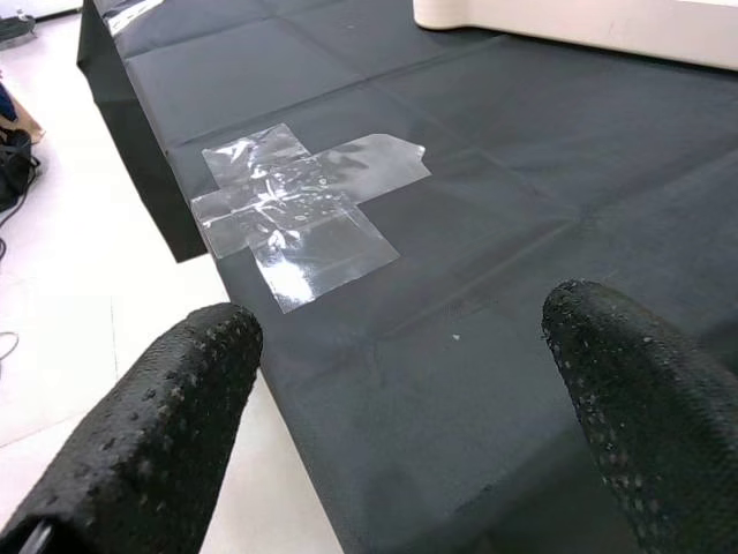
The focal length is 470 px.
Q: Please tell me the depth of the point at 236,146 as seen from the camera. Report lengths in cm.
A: roughly 31.6 cm
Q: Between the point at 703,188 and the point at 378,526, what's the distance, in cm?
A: roughly 23.1 cm
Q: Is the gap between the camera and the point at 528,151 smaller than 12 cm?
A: no
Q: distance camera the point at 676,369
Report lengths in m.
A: roughly 0.067 m
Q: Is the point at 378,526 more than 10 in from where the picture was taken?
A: no
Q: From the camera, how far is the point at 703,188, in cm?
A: roughly 24.2 cm
